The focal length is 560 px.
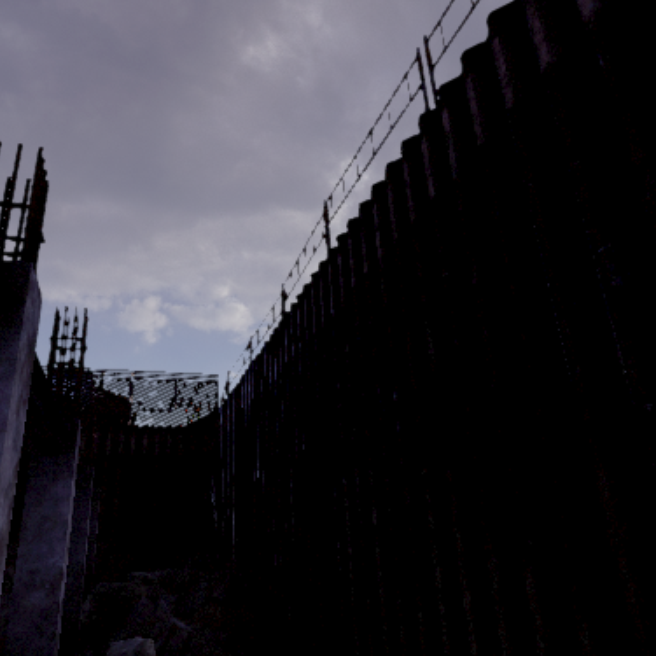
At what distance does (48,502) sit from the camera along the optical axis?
7.47 metres

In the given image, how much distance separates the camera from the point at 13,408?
3.39 meters

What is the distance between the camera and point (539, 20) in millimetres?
5244

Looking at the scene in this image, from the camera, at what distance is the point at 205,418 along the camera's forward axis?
1043 inches

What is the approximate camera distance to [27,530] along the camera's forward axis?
23.8ft

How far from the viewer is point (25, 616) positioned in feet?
22.7
